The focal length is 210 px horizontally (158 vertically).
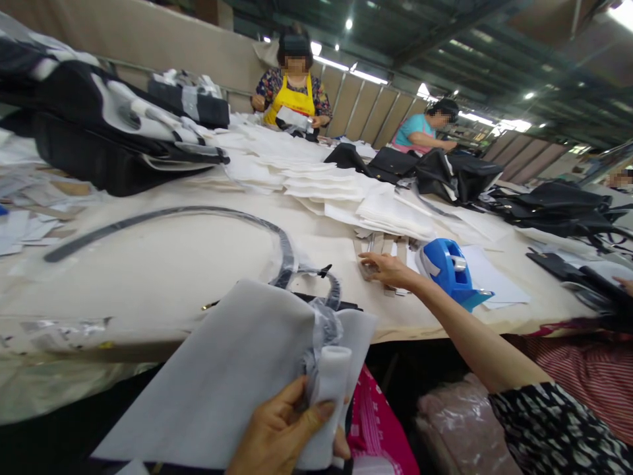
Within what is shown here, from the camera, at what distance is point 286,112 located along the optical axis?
4.103ft

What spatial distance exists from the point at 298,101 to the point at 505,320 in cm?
174.9

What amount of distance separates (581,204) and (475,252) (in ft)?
3.100

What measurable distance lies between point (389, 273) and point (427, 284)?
6.8cm

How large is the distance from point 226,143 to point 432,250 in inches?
36.26

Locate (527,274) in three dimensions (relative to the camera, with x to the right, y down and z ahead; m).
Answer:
(0.699, 0.165, 0.590)

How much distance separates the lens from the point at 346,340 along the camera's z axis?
28.4 cm

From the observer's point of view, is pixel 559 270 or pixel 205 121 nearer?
pixel 559 270

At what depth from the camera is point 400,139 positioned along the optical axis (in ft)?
5.293

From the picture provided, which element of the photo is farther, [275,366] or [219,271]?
[219,271]

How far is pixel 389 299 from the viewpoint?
0.403m

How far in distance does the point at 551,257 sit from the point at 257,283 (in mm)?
1117

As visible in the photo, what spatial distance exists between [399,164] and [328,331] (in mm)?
1166

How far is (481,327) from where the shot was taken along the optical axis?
0.255 m

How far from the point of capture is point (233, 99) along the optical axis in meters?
2.026

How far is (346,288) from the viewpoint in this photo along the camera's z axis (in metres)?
0.413

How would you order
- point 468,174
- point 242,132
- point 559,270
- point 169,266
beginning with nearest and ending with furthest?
point 169,266, point 559,270, point 468,174, point 242,132

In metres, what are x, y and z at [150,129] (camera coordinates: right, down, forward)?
(-0.331, -0.289, 0.465)

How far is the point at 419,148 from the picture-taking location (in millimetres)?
1608

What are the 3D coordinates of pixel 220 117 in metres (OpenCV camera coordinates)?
(-0.396, -0.675, 0.930)

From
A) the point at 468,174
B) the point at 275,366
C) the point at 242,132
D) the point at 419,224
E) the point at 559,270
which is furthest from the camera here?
the point at 242,132

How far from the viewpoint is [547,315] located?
0.455 meters

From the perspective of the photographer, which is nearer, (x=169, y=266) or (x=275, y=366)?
(x=275, y=366)
